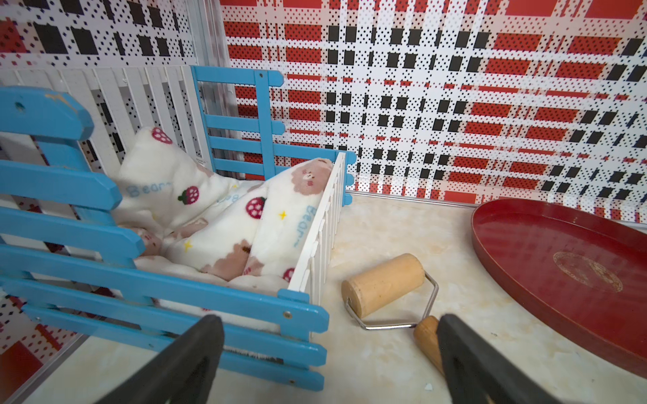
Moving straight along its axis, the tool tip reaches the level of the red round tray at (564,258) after 202mm.
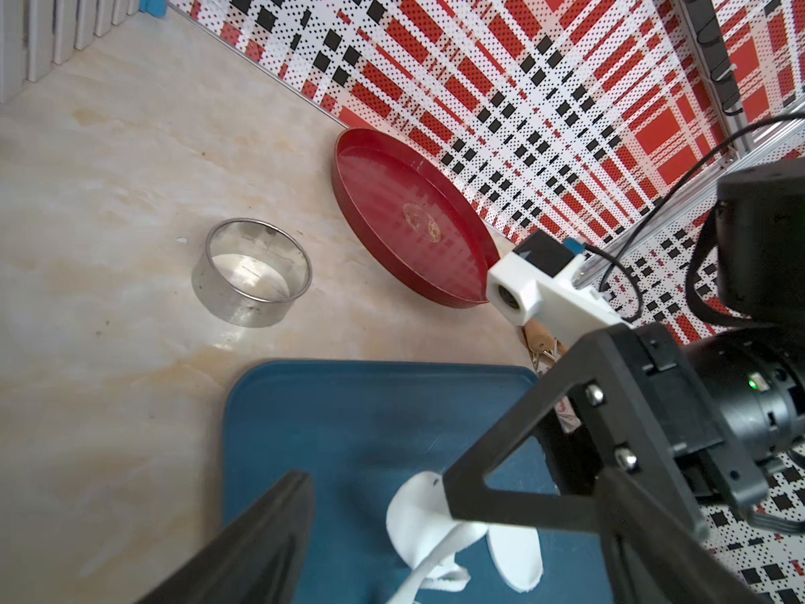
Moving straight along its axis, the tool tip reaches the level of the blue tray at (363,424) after 124mm.
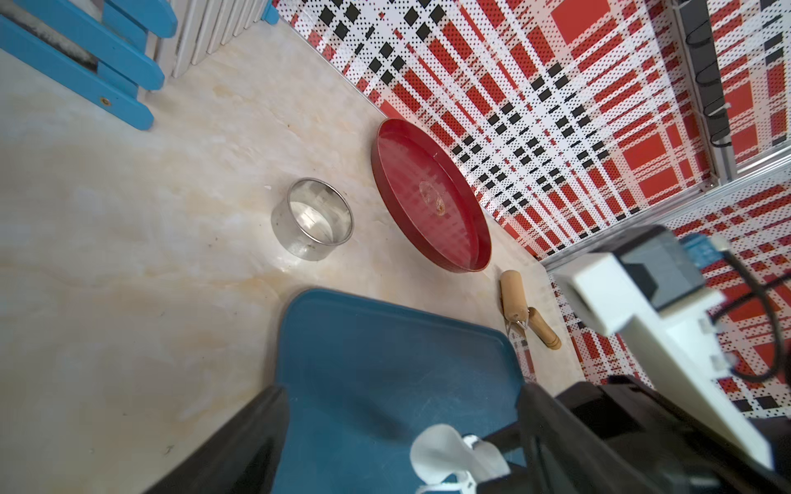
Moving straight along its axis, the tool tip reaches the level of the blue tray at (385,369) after 122mm.
